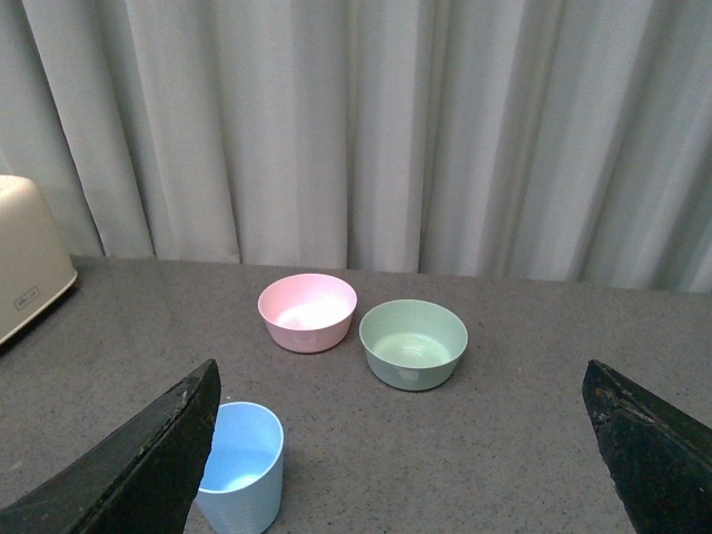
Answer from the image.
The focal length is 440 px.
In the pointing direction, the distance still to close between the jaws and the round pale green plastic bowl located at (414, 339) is 34.8 centimetres.
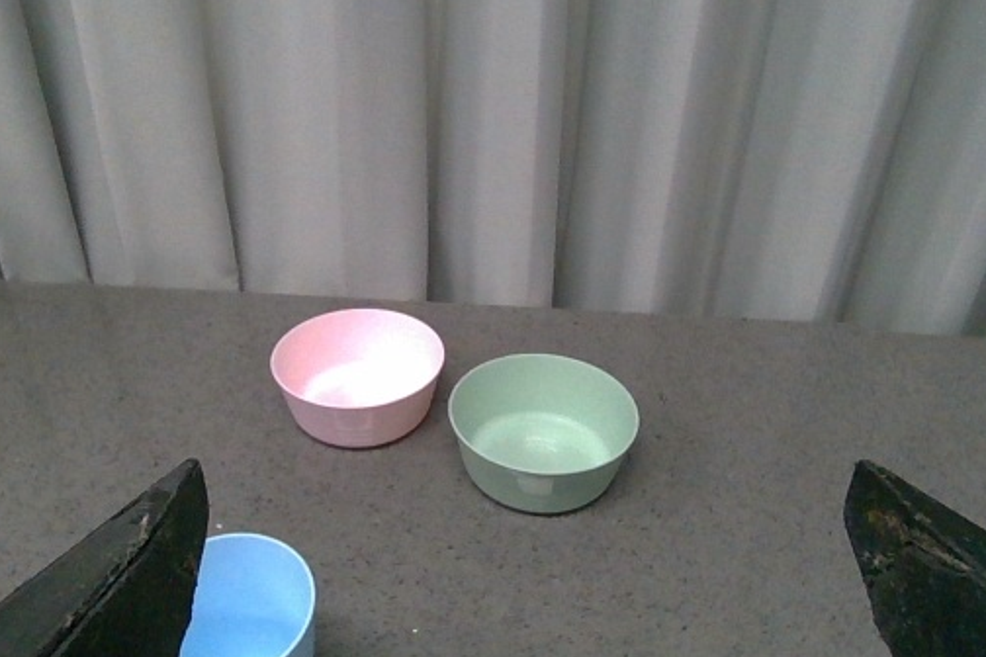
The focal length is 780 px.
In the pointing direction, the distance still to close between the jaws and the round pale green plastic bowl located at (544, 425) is 34.9 centimetres.
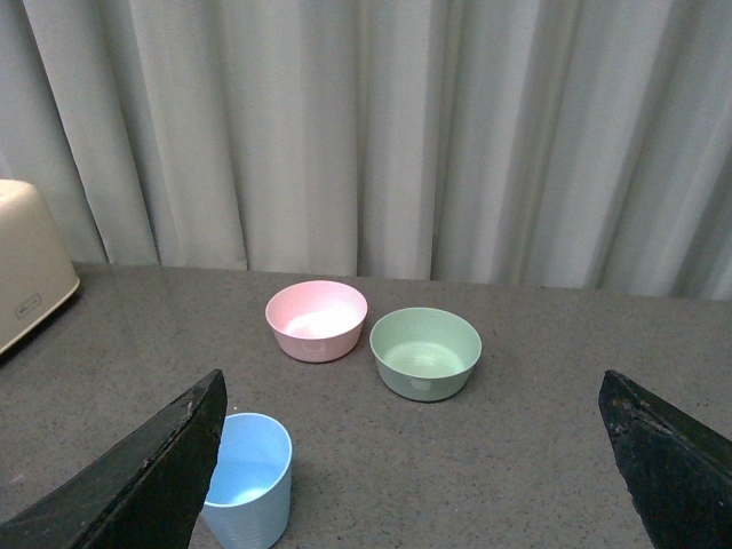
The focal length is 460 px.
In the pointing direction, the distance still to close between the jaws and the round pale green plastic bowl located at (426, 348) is 34.9 centimetres.
